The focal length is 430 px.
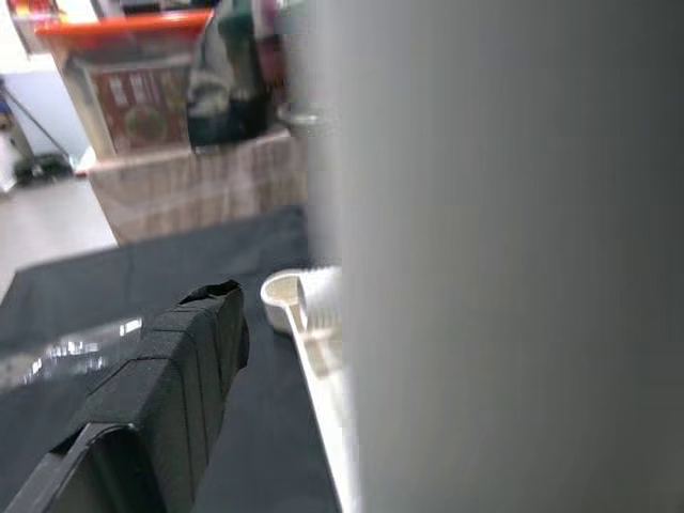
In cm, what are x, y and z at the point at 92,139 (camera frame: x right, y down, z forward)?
(-54.9, -24.2, 94.8)

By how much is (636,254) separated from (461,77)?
0.02 m

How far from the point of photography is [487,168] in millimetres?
41

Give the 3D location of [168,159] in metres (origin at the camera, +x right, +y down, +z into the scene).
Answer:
(-0.385, -0.198, 0.956)

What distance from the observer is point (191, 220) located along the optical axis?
1.04 meters

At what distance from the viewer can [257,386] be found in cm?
36.2

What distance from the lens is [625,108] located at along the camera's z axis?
0.04 m

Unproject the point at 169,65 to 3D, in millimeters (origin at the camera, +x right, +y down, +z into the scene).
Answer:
(-360, -383, 898)

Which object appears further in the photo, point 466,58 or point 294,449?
point 294,449

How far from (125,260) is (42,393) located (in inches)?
8.77

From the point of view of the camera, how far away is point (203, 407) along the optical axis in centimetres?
7.7

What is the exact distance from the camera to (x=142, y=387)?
6.4 cm

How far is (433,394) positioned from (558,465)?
0.59 inches

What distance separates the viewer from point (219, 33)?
2.975ft

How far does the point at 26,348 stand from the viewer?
420 mm

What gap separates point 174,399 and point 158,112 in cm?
99.2

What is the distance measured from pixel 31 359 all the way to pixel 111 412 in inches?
17.31

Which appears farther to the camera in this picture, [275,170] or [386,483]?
[275,170]

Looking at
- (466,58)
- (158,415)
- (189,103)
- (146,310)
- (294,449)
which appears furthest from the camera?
(189,103)

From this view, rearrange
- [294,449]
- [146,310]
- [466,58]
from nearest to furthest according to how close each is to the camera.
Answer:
[466,58] → [294,449] → [146,310]

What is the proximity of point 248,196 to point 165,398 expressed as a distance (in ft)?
3.36

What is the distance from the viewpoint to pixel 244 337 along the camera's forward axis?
0.357ft

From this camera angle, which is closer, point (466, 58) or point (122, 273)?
point (466, 58)
